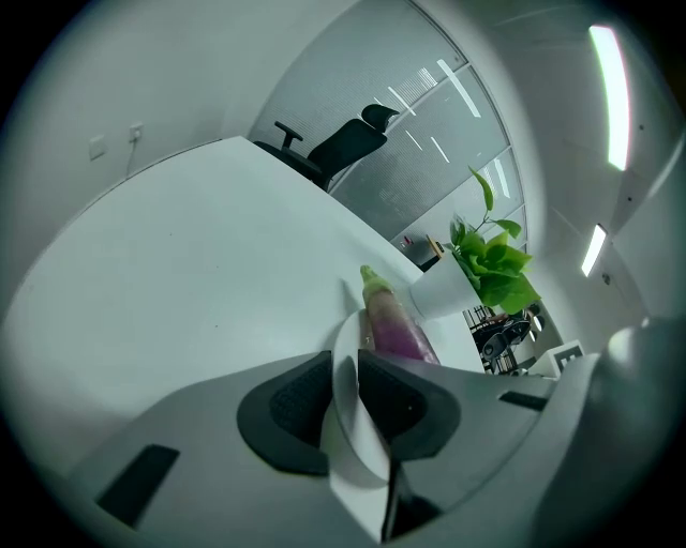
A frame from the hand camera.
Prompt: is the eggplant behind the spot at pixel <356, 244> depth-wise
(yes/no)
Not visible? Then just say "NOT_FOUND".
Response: no

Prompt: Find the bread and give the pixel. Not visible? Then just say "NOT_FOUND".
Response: NOT_FOUND

